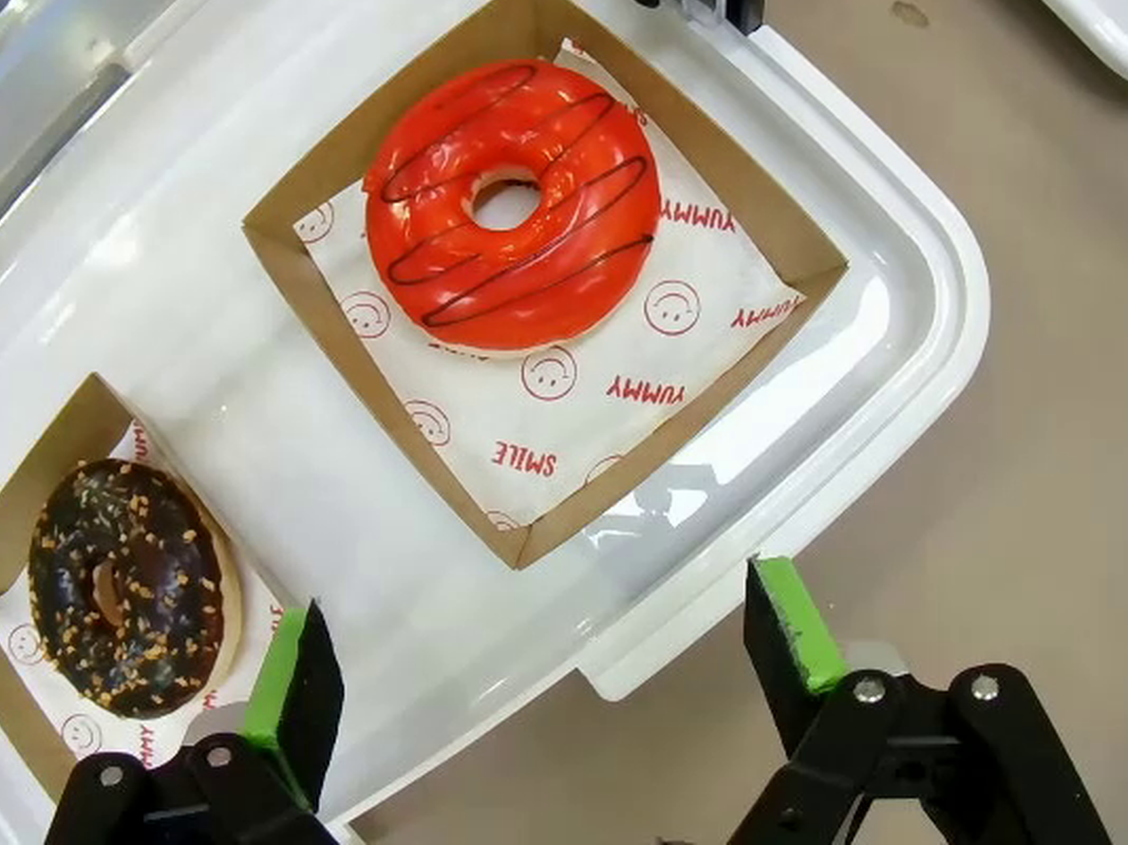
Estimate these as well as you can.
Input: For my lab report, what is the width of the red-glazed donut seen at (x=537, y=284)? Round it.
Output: 9 cm
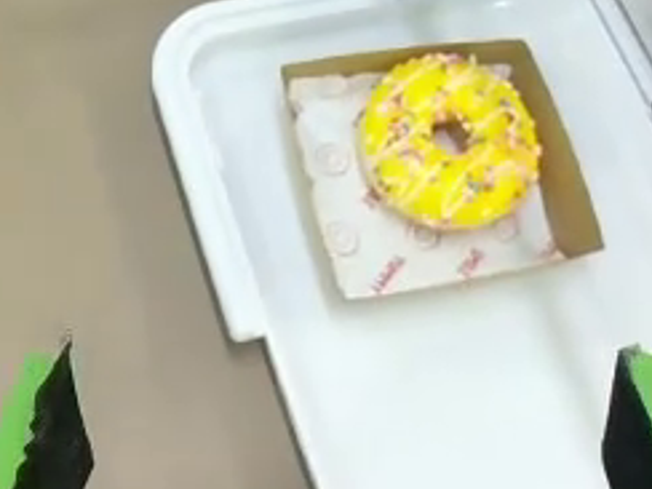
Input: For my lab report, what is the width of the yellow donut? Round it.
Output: 9 cm
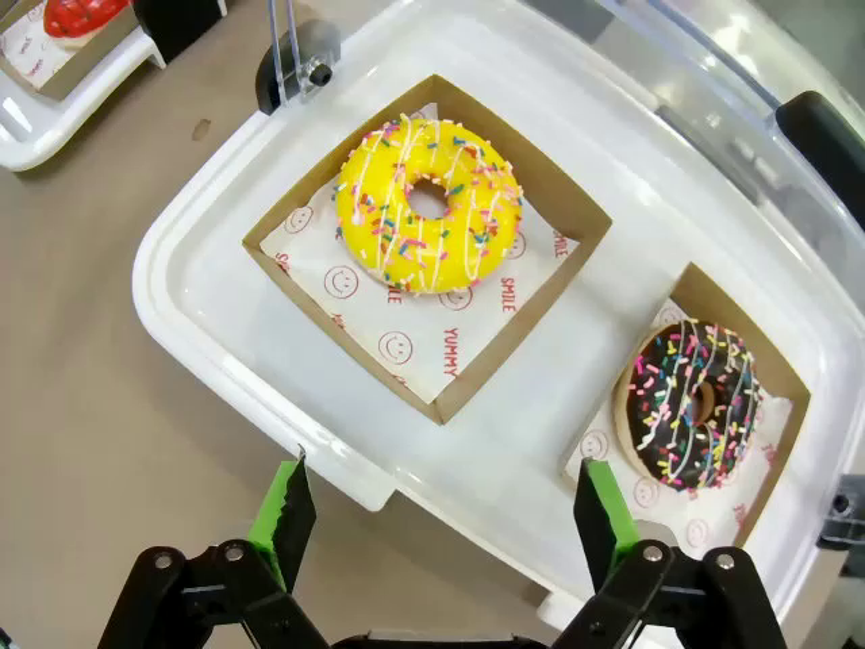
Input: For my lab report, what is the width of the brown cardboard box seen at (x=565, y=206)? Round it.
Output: 13 cm
